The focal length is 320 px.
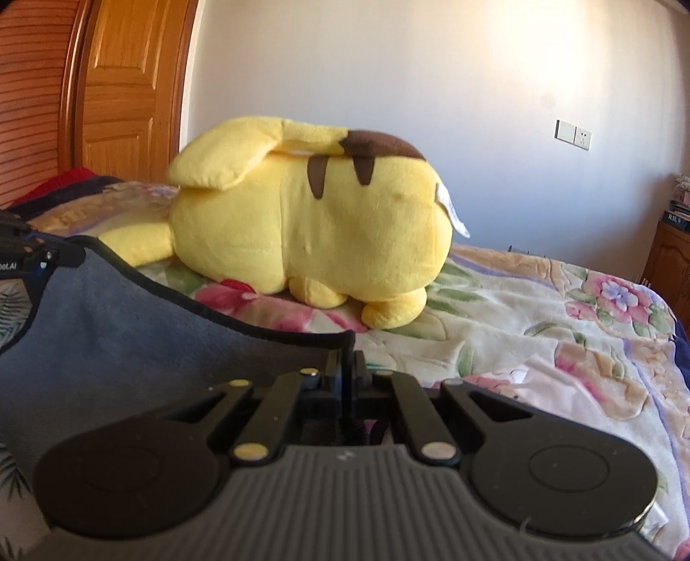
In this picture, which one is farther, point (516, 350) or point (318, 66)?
point (318, 66)

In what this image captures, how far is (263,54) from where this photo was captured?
1.210m

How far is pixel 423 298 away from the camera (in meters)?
0.379

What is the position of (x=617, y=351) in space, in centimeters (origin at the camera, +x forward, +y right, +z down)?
(34.7, 41.2, 10.4)

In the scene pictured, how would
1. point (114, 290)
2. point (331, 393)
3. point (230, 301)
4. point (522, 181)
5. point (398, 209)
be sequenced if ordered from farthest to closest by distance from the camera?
point (522, 181) > point (230, 301) > point (398, 209) > point (114, 290) > point (331, 393)

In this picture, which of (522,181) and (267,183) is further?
(522,181)

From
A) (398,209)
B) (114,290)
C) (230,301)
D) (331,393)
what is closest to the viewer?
(331,393)

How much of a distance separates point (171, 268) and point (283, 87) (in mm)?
1245

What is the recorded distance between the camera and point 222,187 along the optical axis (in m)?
0.338

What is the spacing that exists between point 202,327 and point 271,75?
4.902ft

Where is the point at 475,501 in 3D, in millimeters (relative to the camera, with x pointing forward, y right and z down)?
(41, 22, 36)

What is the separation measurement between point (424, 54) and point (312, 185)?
3.721 ft

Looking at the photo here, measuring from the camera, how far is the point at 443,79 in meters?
1.069

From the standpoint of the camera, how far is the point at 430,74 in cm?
107.6

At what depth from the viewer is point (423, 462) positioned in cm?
5.3

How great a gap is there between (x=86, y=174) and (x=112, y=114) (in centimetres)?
71.3

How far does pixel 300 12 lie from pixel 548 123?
1.209m

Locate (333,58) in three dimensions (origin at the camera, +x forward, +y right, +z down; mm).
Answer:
(1151, -59, -985)

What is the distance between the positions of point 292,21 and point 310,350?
1588 mm

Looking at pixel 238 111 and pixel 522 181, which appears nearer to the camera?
pixel 522 181

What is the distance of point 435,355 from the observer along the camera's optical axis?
0.329 m

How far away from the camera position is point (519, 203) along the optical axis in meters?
1.170

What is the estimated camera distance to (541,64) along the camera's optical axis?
35.48 inches
